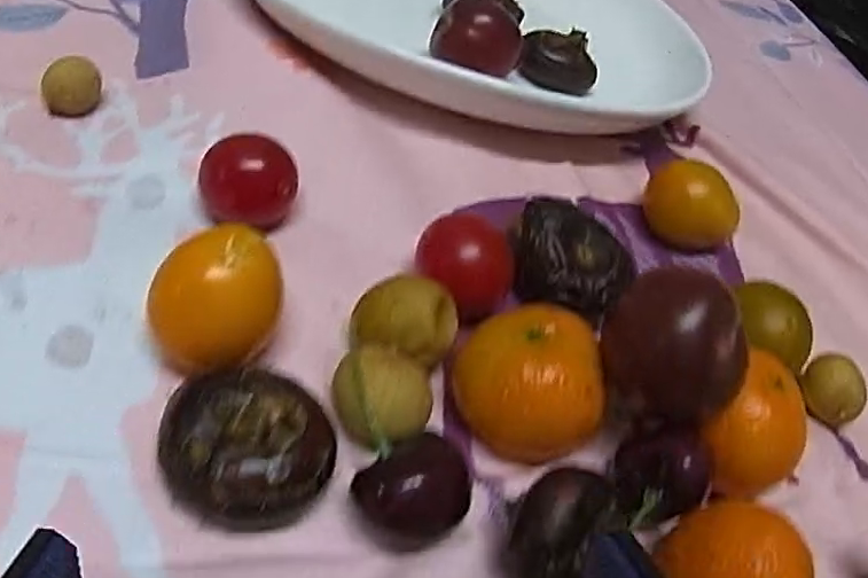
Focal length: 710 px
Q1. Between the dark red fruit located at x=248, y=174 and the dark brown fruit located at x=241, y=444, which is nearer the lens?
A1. the dark brown fruit

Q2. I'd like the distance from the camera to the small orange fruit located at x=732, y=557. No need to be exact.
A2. roughly 14 centimetres

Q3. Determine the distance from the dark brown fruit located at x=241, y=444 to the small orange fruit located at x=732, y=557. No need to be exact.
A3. roughly 12 centimetres

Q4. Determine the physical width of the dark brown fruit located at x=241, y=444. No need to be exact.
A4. roughly 4 centimetres

